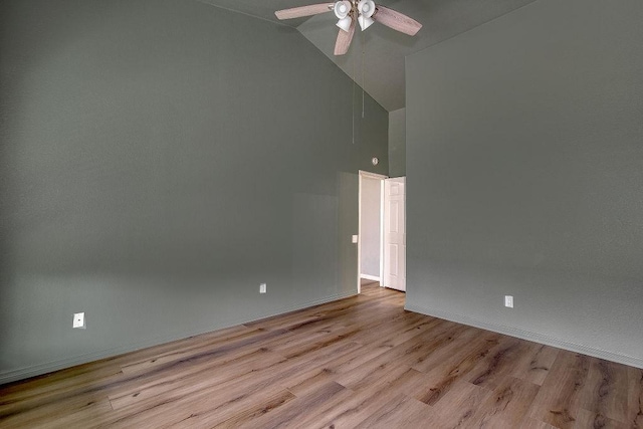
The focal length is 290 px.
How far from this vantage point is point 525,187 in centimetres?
329

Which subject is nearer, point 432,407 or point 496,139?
point 432,407

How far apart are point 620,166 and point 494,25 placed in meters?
2.12

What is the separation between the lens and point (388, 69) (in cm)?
468

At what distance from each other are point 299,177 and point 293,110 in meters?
0.98

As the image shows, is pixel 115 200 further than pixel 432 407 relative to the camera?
Yes

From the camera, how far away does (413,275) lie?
4.25 metres

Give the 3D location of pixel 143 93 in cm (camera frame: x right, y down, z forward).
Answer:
(-183, -124, 300)

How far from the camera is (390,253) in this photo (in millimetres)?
5641

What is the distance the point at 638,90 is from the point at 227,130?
13.7ft

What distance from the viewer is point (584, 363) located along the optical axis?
2721 mm

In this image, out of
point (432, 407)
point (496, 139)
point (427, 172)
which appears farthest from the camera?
point (427, 172)

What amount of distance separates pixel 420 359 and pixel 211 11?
446cm

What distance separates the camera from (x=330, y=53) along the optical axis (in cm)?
460

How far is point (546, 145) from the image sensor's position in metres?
3.17

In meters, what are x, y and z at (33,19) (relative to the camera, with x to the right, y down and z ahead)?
(-2.44, -1.65, 2.48)

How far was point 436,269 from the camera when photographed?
4023 mm

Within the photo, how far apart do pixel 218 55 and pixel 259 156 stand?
1.27 meters

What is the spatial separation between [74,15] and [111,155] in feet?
4.12

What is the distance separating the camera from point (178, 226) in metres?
3.22

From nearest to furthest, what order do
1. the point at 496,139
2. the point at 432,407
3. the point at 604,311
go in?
the point at 432,407, the point at 604,311, the point at 496,139

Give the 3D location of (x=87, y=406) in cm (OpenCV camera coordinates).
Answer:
(-167, 137, 210)

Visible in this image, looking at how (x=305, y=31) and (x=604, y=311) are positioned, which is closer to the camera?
(x=604, y=311)
